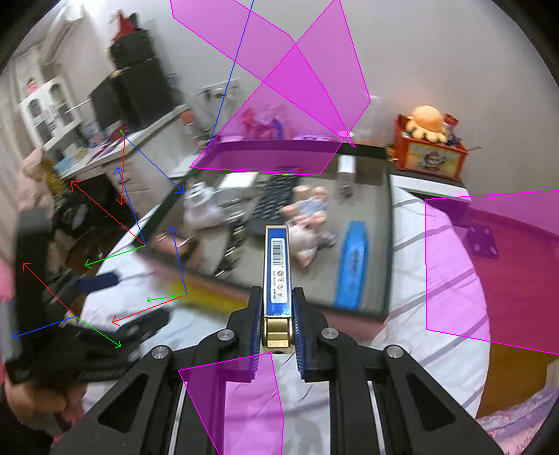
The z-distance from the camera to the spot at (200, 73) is 88.2 cm.
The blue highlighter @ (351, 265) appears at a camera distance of 19.9 cm.
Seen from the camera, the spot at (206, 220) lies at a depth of 26.9 cm.
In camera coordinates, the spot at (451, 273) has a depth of 18.0 cm.
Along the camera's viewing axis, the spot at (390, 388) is 5.0 cm out.
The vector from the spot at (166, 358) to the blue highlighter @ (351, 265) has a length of 17.9 cm.
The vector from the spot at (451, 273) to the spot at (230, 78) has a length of 121.2 cm.
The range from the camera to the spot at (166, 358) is 6.1 cm.
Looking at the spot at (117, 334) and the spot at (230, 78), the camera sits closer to the spot at (117, 334).
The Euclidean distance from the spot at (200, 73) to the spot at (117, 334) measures 129.3 cm.
